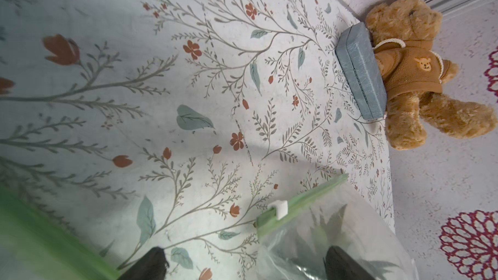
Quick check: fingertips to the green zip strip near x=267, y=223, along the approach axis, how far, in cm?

about 6.8 cm

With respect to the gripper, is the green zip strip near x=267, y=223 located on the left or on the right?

right

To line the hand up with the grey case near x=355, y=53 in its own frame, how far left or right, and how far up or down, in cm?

17.0 cm right and 8.7 cm up

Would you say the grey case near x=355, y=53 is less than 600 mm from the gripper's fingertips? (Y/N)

Y

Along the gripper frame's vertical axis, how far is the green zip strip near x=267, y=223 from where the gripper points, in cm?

5.2 cm down

